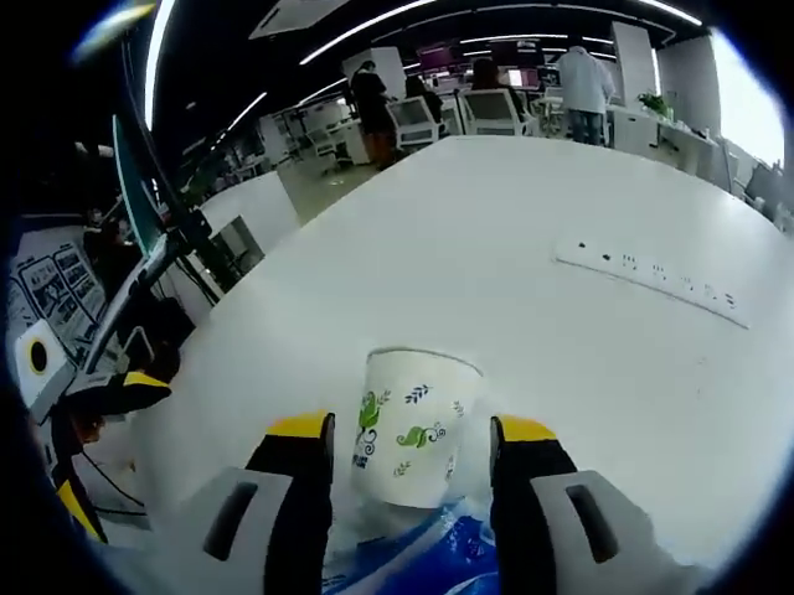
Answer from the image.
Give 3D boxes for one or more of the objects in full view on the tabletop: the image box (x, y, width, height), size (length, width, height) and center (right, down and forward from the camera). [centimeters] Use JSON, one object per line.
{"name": "white paper cup", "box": [352, 347, 131, 161], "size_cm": [7.7, 5.9, 6.6], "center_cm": [1.1, 7.9, 12.9]}

